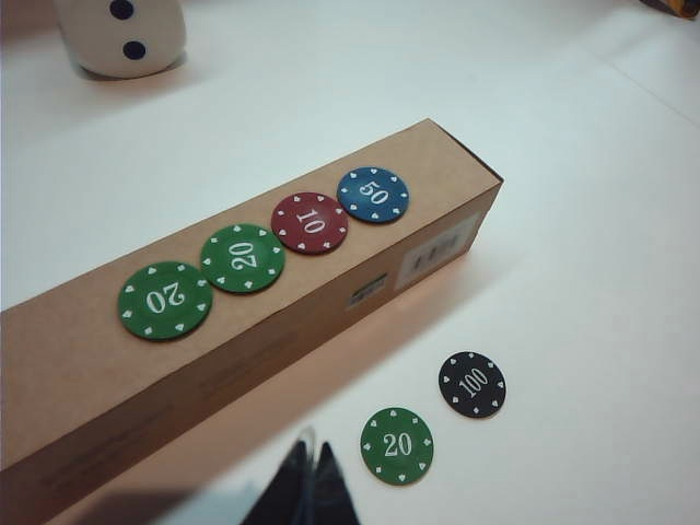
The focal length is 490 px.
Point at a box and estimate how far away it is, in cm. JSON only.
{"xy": [95, 396], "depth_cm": 19.3}
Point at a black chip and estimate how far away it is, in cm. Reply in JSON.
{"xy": [473, 383], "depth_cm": 28.7}
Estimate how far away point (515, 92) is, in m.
0.445
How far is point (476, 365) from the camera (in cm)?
29.3
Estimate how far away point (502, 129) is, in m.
0.415
